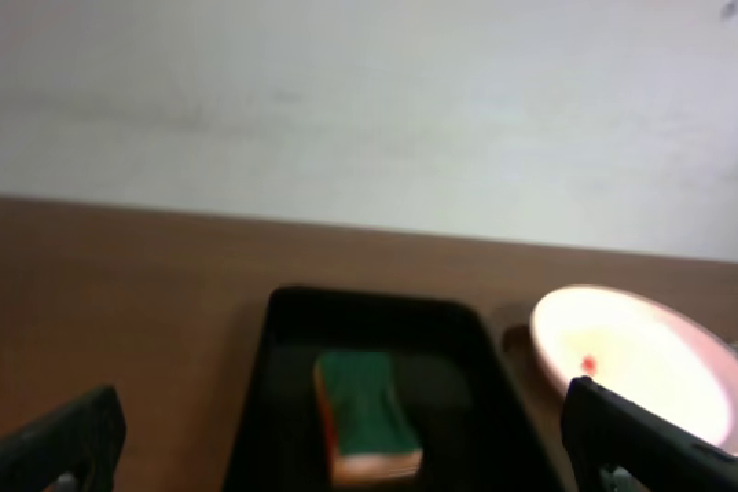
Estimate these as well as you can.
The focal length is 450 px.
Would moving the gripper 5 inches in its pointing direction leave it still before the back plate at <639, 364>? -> Yes
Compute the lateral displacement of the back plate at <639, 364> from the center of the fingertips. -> Lining my fingers up with the back plate at <639, 364> takes a sideways move of 10.8 inches to the right.
